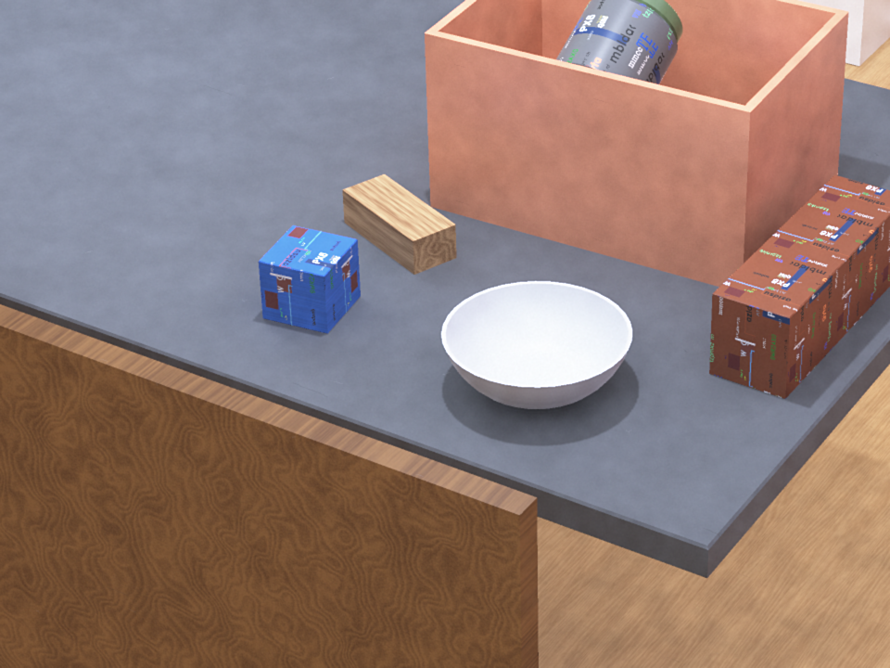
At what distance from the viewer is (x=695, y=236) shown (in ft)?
6.83

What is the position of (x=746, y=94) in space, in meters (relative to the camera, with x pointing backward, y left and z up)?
(-2.220, -0.266, 0.211)

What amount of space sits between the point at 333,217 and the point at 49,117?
1.107 ft

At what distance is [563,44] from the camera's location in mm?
2296

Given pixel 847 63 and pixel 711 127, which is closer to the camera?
pixel 711 127

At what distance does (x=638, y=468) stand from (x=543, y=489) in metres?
0.07

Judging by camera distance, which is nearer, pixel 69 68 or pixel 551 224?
pixel 551 224

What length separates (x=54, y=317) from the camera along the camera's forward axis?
6.860ft

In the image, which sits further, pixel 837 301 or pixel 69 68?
pixel 69 68

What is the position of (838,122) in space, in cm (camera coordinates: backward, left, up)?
(-218.7, -34.2, 18.3)

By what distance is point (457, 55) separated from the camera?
83.29 inches

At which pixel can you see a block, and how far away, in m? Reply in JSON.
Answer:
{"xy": [400, 224], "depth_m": 2.129}

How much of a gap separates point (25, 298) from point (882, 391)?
1326 mm

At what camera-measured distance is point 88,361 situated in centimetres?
164.6

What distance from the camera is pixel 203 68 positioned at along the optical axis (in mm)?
2447

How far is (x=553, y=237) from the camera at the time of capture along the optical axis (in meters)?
2.16

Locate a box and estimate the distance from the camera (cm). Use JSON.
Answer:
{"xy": [803, 289], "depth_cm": 194.8}

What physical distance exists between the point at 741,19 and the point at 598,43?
151mm

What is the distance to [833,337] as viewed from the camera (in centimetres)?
200.9
